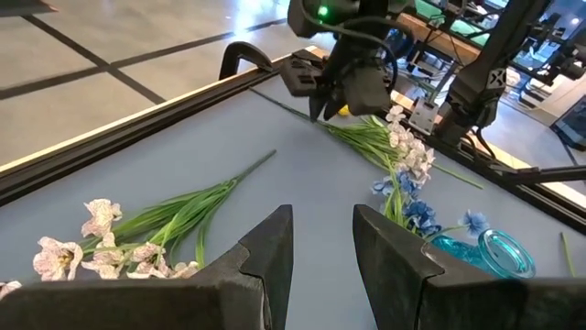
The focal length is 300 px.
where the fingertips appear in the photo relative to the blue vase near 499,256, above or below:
Above.
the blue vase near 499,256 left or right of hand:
Right.
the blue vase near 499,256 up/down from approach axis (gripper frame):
9.6 cm down.
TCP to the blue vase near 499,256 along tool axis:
10.7 cm.
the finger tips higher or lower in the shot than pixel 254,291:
Higher.
